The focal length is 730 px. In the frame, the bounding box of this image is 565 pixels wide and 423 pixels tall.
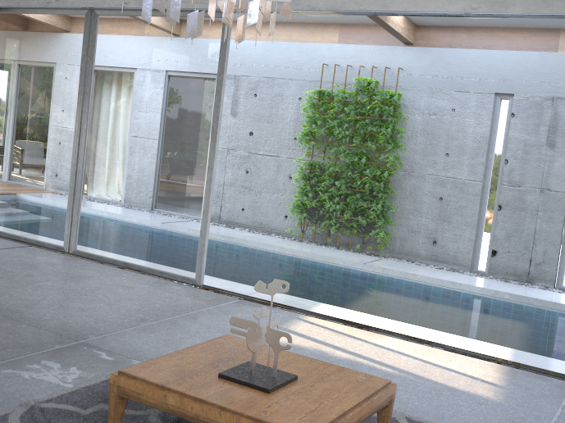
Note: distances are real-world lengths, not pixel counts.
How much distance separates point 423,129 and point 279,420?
776 cm

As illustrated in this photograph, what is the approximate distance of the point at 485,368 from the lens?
5.67m

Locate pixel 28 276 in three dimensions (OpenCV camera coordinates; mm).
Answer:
(-2402, 616, 6808)

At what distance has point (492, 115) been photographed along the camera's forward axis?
997 centimetres

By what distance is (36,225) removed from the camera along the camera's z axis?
8.41 meters

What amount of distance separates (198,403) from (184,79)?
15.1 feet

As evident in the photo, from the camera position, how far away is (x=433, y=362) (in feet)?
18.5

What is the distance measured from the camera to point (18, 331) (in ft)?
16.8

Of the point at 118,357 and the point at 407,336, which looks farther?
the point at 407,336

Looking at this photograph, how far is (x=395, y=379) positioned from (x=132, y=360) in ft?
5.97

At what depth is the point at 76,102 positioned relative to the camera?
8.05 meters

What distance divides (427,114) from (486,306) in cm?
317

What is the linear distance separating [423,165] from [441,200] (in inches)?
22.1

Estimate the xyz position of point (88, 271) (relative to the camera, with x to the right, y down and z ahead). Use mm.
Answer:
(-1967, 612, 7342)

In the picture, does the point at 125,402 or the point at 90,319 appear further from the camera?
the point at 90,319

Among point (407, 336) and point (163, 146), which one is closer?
point (407, 336)

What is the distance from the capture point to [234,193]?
1197cm

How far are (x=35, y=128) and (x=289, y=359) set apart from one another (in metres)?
5.47

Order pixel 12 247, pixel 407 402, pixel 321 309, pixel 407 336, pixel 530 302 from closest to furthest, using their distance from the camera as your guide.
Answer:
pixel 407 402 < pixel 407 336 < pixel 321 309 < pixel 12 247 < pixel 530 302

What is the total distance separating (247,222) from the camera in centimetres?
1187

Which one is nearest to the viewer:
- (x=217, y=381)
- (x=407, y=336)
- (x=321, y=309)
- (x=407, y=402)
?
(x=217, y=381)

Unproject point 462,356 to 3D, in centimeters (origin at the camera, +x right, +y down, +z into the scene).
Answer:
(145, 116, 594)

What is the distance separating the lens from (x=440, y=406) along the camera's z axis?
15.4 ft
